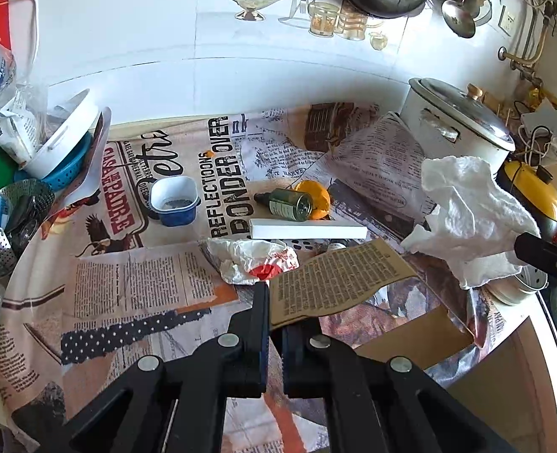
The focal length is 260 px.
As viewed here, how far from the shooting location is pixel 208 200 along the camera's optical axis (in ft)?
1.290

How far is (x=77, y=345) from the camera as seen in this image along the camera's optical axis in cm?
21.2

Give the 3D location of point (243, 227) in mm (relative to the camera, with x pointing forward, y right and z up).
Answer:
(367, -50, -1)

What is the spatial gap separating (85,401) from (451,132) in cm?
61.1

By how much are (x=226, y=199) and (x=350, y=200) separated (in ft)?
0.691

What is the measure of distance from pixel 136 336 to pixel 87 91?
1.418ft

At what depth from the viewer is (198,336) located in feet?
0.839

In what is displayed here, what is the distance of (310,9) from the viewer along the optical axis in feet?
1.189

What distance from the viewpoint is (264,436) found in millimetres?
196

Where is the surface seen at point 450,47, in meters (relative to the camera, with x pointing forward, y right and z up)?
(0.441, 0.451, 0.464)

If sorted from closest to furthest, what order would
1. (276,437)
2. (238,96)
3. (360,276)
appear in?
(360,276) < (276,437) < (238,96)

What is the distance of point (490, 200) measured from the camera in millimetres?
119

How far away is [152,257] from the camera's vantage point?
30.9cm

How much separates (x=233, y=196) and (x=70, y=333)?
31.4cm

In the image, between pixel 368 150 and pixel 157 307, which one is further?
pixel 368 150

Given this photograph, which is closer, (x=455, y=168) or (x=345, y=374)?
(x=345, y=374)

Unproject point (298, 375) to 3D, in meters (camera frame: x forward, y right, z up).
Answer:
(0.069, 0.006, -0.045)

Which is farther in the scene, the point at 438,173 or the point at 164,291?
the point at 164,291

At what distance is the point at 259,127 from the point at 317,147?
5.24 inches

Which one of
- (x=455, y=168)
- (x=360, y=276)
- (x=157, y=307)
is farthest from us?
(x=157, y=307)

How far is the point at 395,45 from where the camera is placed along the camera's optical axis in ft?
1.437

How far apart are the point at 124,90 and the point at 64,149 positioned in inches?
7.24

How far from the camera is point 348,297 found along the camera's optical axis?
9.3 centimetres
